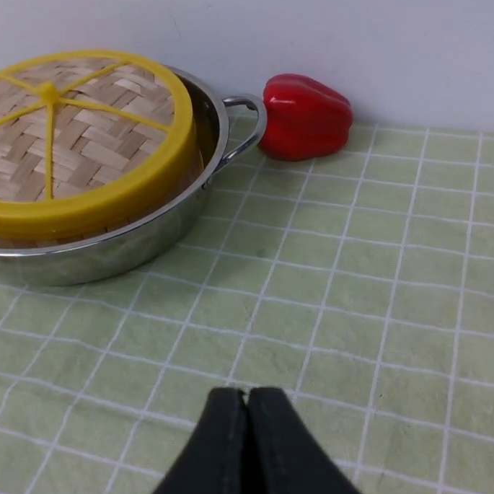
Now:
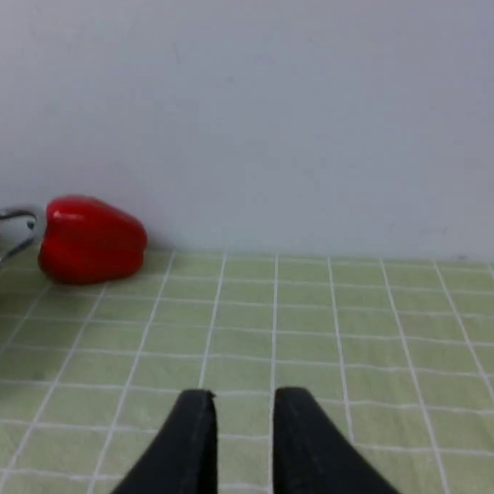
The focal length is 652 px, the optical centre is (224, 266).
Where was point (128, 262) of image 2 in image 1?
[333, 141]
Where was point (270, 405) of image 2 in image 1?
[460, 300]
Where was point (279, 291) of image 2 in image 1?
[479, 177]
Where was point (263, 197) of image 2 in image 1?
[475, 75]
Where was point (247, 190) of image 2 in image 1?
[459, 68]
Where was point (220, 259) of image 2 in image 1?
[422, 135]
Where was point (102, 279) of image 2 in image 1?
[310, 156]
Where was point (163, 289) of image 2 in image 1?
[366, 169]
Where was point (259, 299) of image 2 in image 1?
[458, 185]
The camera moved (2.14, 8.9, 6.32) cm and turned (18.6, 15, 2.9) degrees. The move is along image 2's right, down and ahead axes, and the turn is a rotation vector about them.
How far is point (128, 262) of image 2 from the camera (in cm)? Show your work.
Same point in image 1: (333, 141)
Lens distortion: small
With the camera's turn undone = (333, 141) rotated by (-18.6, -15, -2.9) degrees = (159, 355)
Parallax in y = 355 − 262 = 93 px
Pixels from centre = 355 − 266 = 89 px
Depth = (focal length × move down − pixels from centre × move ahead) ÷ parallax = (652 × 8.9 − 89 × 6.32) ÷ 93 = (5802.8 − 562.48) ÷ 93 = 5240.32 ÷ 93 = 56.3 cm
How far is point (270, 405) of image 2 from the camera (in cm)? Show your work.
Same point in image 1: (460, 300)
Lens distortion: small
With the camera's turn undone = (460, 300) rotated by (-18.6, -15, -2.9) degrees = (295, 508)
Parallax in y = 508 − 405 = 103 px
Pixels from centre = 508 − 266 = 242 px
Depth = (focal length × move down − pixels from centre × move ahead) ÷ parallax = (652 × 8.9 − 242 × 6.32) ÷ 103 = (5802.8 − 1529.44) ÷ 103 = 4273.36 ÷ 103 = 41.5 cm
